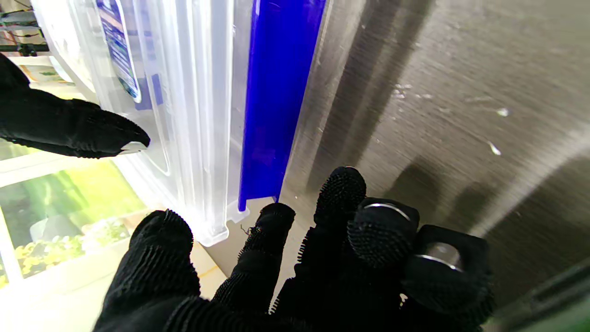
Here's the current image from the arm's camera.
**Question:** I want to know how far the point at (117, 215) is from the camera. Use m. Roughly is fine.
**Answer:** Roughly 0.41 meters

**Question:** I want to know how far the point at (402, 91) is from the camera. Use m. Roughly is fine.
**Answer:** Roughly 0.10 meters

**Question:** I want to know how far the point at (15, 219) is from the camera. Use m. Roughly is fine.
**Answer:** Roughly 0.36 meters

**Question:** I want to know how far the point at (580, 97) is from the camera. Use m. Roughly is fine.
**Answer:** Roughly 0.07 meters

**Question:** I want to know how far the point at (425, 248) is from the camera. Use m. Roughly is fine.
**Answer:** Roughly 0.08 meters

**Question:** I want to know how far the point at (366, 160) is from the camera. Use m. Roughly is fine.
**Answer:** Roughly 0.13 meters

